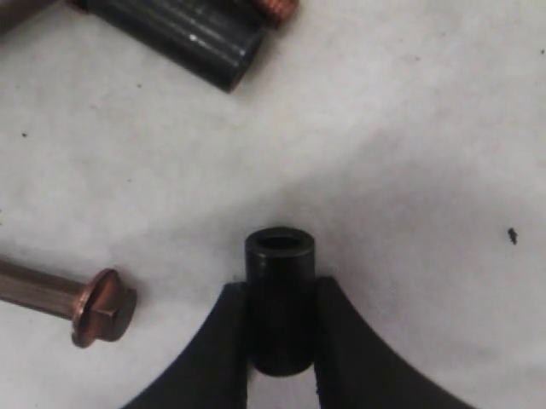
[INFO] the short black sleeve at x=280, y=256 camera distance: 9.5 centimetres
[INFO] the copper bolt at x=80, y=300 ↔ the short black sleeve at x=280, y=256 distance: 4.9 centimetres
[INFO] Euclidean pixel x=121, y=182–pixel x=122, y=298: 3.0 centimetres
